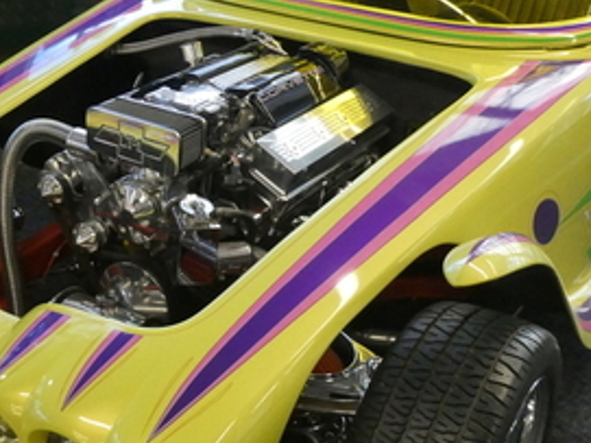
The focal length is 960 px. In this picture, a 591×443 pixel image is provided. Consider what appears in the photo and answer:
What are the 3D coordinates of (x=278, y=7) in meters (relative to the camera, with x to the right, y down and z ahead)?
(-0.05, -0.56, 2.53)

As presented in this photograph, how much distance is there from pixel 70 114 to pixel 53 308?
3.47ft

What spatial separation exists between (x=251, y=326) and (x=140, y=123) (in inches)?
20.6

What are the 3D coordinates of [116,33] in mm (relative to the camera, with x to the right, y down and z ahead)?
(-477, -499, 2548)

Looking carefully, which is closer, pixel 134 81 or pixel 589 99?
pixel 589 99

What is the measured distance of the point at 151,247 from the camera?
74.5 inches

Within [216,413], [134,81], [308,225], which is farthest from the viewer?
[134,81]

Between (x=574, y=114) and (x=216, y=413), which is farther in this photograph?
(x=574, y=114)

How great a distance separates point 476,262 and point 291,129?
58cm

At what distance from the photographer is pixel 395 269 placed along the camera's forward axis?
5.69 ft

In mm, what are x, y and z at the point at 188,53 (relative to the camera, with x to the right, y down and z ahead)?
(-292, -456, 2615)

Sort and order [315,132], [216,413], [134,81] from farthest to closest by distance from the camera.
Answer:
[134,81]
[315,132]
[216,413]

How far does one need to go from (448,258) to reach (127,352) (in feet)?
2.00

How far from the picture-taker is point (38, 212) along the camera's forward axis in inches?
131

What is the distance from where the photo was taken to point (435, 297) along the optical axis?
2.41m

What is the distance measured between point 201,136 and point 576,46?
1010 mm

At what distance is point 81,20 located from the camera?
8.82 ft

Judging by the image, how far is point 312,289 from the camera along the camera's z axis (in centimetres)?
164

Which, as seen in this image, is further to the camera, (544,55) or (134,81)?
(134,81)

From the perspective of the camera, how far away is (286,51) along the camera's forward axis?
2536 mm

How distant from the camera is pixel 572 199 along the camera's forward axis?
7.46ft

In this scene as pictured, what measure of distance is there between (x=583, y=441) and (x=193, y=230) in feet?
3.84

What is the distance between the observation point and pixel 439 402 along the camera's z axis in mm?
1605
